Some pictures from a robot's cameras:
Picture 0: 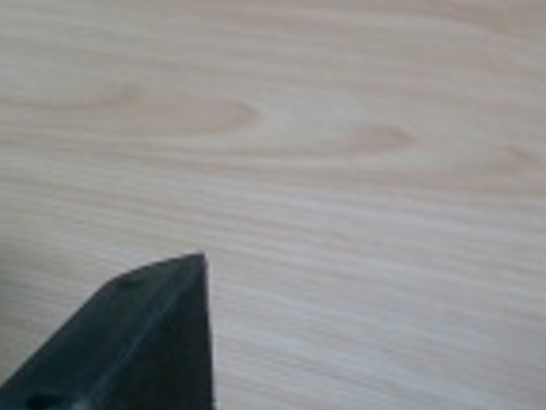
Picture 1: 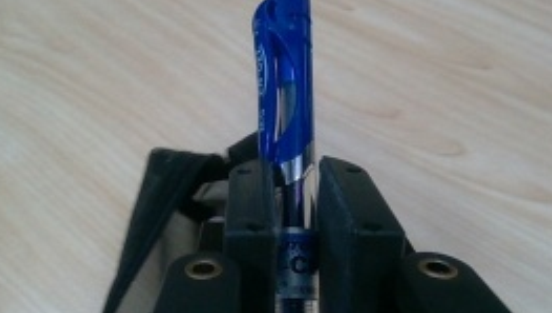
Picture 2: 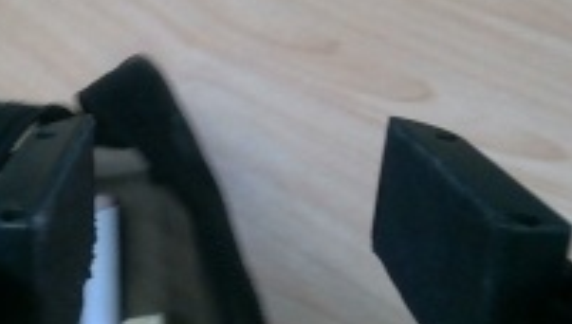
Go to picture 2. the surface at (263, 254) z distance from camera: 8.5 inches.
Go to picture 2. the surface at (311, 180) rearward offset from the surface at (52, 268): 6.2 inches.
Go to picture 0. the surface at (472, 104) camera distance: 9.2 inches.
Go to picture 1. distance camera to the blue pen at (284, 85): 4.6 inches.
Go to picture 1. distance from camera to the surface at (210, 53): 12.4 inches.
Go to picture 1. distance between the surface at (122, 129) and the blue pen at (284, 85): 7.8 inches.
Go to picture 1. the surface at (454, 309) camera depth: 2.5 inches.
